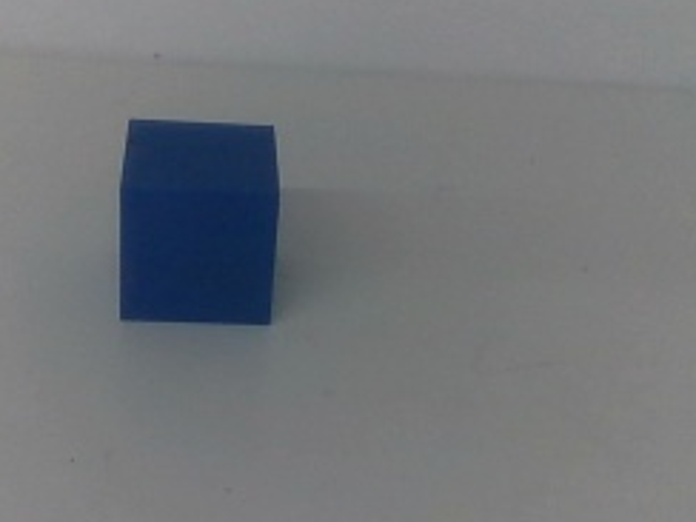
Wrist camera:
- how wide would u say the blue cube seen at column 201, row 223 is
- Roughly 5.0 cm.
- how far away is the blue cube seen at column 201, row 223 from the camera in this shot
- About 41.5 cm.
